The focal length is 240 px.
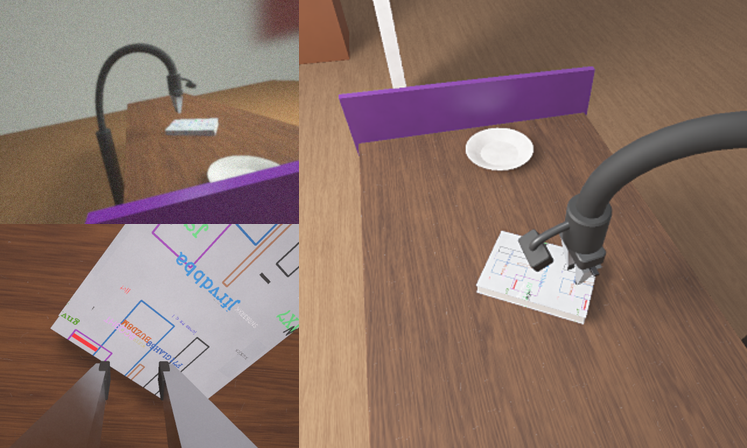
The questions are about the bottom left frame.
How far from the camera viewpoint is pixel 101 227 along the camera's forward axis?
17.0 cm

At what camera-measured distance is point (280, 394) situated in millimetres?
266

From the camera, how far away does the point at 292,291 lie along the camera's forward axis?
18.1 centimetres

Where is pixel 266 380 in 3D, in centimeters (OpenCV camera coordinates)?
(11.8, 4.6, 25.5)

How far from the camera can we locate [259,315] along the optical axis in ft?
0.617

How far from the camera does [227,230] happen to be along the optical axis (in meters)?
0.156

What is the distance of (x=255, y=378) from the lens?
9.94 inches

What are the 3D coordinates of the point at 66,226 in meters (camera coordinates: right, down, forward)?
(-0.061, -0.080, 0.167)

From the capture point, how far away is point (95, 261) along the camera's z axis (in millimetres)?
181

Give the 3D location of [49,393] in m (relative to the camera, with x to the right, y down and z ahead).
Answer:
(-0.105, 0.060, 0.239)

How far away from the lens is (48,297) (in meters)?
0.191

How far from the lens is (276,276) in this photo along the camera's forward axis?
0.571 ft
